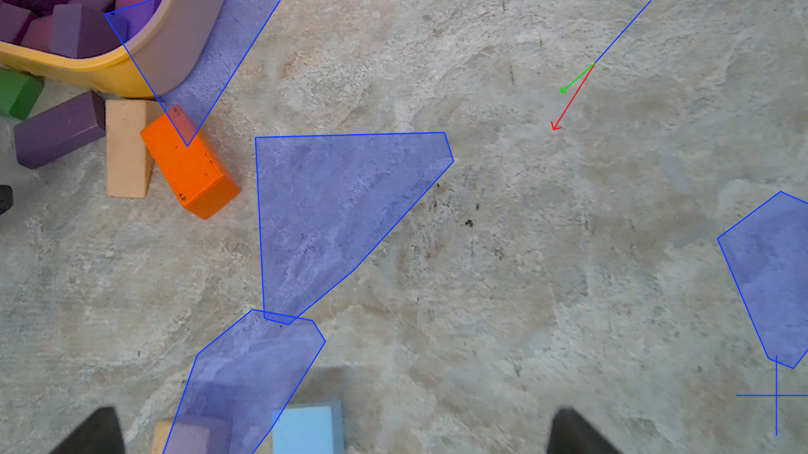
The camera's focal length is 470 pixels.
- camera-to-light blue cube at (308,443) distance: 0.24m
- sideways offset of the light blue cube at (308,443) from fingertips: Left: 0.02m
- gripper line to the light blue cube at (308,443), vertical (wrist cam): Down: 0.14m
